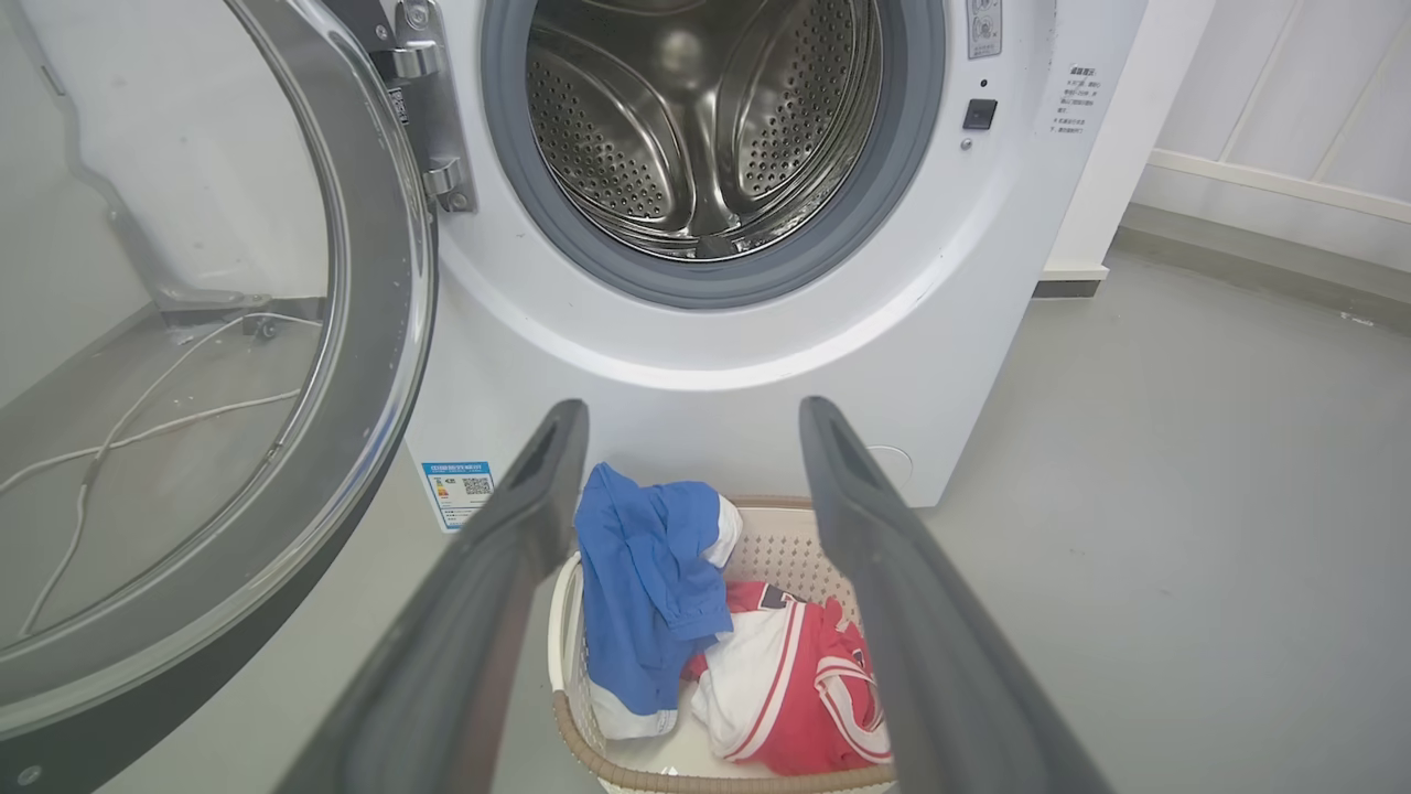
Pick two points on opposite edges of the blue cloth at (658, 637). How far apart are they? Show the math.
Real span ≈ 20.7 cm
Endpoints: (645, 488), (667, 729)
Span in the image = sqrt((667 - 645)^2 + (729 - 488)^2) = 242 px
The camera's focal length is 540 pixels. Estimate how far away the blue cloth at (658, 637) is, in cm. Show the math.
Distance = focal length * real span / span in the image = 540 * 20.7 / 242 = 46.2 cm
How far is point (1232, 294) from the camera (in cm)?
123.8
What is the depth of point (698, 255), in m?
0.509
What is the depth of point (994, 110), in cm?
41.6
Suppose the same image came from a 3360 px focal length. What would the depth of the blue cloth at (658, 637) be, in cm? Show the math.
Distance = focal length * real span / span in the image = 3360 * 20.7 / 242 = 287.4 cm
